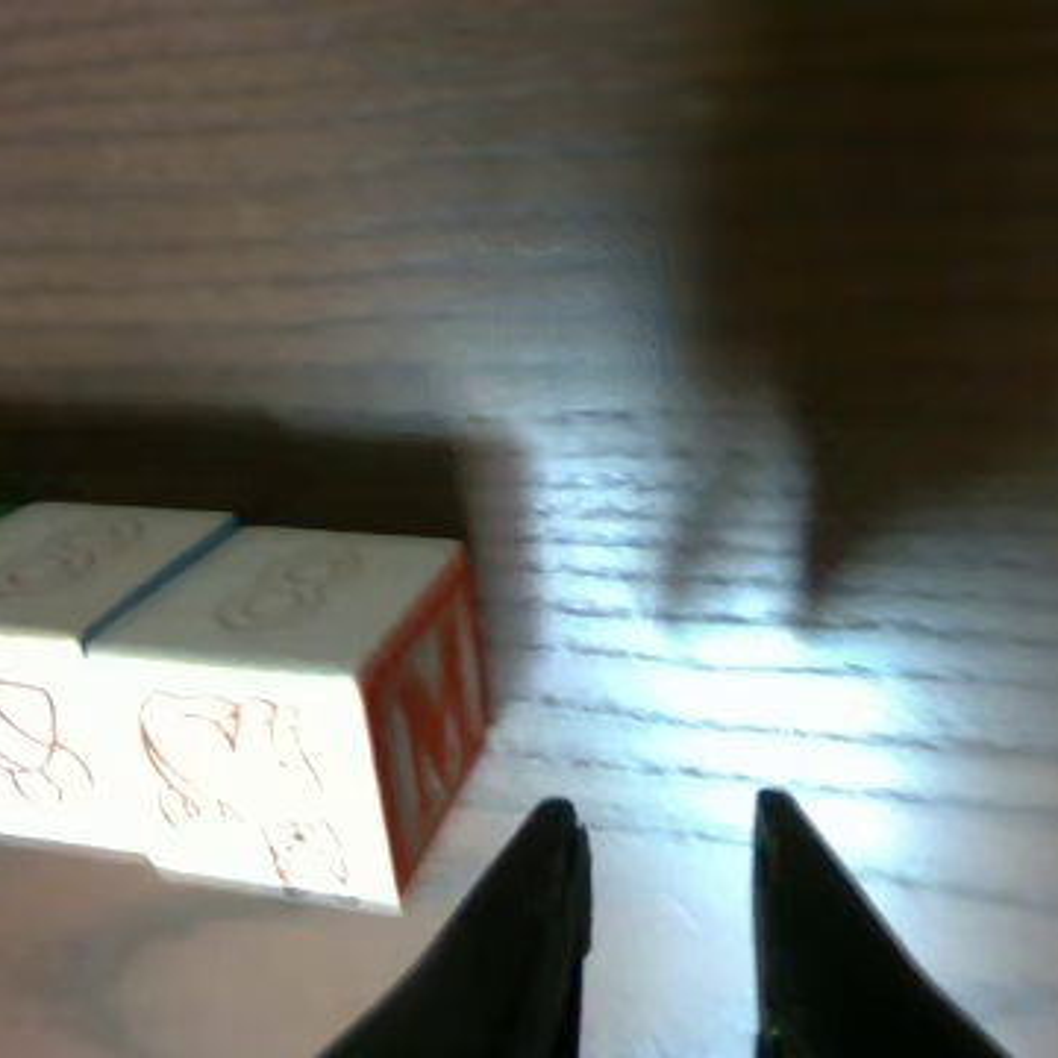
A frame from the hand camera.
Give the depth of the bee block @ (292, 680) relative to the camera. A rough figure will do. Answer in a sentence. Relative to the camera, the bee block @ (292, 680) sits at a depth of 4 inches.
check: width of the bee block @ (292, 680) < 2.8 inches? yes
